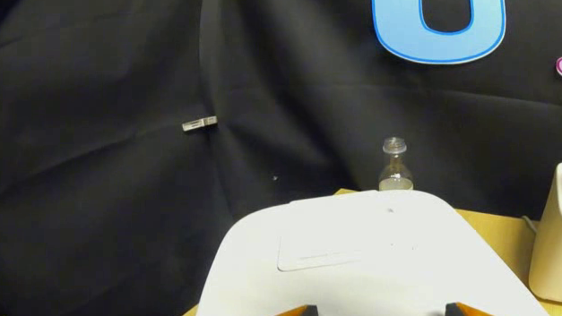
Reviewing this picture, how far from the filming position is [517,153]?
0.43 metres

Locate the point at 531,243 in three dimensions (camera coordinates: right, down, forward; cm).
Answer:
(44.0, 17.5, 34.8)

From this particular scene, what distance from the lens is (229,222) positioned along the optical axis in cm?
91.9

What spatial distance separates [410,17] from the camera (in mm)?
484

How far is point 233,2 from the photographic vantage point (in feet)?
2.43

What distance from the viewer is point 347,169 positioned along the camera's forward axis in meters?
0.70

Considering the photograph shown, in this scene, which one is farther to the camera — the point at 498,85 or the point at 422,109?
the point at 422,109

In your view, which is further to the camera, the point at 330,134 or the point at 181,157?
the point at 181,157

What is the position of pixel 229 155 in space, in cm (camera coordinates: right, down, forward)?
(-16.2, -1.1, 87.6)

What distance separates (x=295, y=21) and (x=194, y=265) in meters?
0.84

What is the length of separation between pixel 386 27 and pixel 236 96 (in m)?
0.47

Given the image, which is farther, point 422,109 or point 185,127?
point 185,127

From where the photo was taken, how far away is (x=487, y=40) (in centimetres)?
40.1

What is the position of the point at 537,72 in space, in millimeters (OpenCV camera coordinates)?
(453, -207, 353)

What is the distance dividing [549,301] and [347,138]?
57.7 centimetres

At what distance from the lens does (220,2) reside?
755 mm

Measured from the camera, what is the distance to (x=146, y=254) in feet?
2.42

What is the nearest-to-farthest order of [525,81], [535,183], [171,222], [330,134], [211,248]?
[525,81]
[535,183]
[330,134]
[171,222]
[211,248]

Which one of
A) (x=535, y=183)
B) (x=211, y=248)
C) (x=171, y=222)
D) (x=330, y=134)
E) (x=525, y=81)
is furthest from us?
(x=211, y=248)

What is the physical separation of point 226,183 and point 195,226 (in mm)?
179

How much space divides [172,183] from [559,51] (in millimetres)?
998

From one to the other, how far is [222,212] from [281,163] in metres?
0.27

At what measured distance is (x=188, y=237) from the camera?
82.7 centimetres
